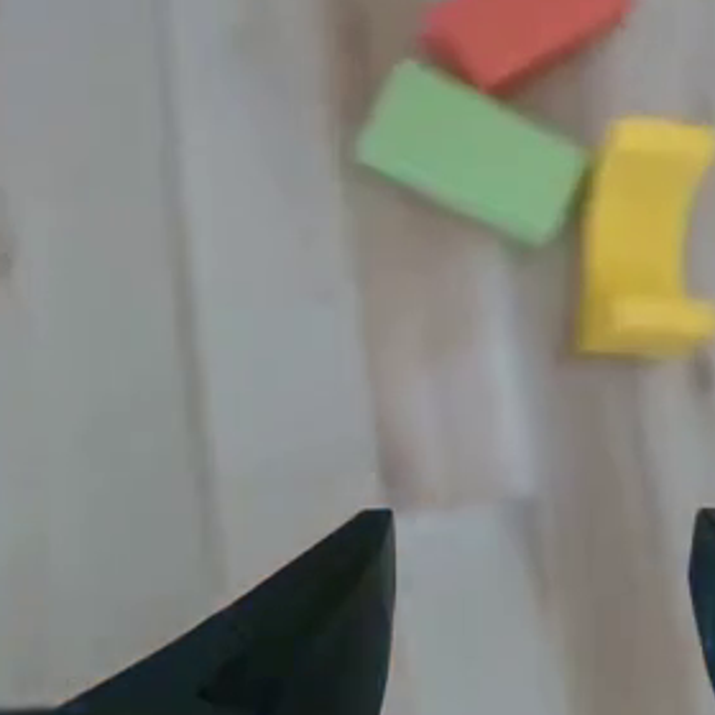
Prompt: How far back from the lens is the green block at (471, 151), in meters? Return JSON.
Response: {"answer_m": 0.23}

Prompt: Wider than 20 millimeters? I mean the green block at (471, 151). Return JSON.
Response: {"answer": true}

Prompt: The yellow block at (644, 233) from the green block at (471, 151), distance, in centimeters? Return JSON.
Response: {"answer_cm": 5}

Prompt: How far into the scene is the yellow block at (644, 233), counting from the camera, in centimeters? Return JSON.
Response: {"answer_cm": 24}

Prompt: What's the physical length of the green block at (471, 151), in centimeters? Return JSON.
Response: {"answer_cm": 6}

